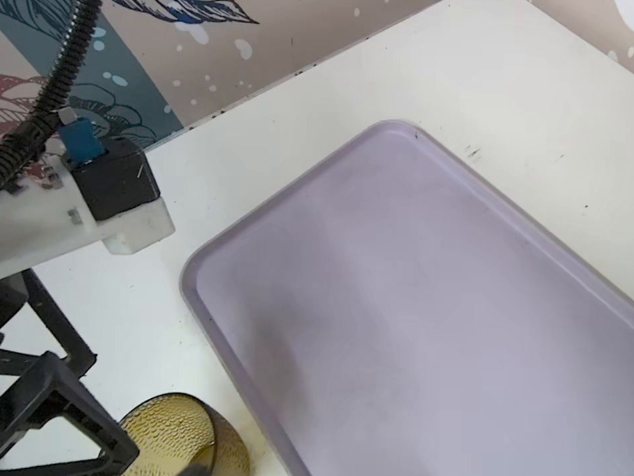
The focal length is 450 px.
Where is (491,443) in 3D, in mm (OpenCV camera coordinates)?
(126, 140, 309)

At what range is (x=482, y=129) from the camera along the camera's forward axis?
1.501ft

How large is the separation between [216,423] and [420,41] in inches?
18.29

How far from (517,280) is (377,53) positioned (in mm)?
340

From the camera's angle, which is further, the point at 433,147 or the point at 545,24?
the point at 545,24

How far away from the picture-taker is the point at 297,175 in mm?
497

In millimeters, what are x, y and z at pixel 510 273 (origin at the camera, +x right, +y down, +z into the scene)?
(169, 29, 366)

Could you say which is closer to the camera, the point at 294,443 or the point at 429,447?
the point at 429,447

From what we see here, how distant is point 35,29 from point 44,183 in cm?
37.5

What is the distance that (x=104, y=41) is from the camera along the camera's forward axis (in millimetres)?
558

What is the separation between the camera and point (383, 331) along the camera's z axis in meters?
0.377

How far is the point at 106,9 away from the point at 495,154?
429 mm

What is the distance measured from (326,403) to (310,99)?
33.5 cm

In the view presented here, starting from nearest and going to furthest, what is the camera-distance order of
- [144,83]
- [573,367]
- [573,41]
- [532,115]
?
[573,367], [532,115], [573,41], [144,83]

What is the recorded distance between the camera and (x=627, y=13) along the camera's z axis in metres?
0.427

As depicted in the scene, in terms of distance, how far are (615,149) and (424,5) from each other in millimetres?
395

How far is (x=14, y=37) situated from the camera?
1.732 feet

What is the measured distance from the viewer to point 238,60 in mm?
625

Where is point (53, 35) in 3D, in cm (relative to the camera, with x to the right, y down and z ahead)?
(-25.3, -19.3, 53.8)

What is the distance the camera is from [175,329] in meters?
0.443

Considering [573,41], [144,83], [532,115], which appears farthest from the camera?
[144,83]

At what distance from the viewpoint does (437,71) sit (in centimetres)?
52.1
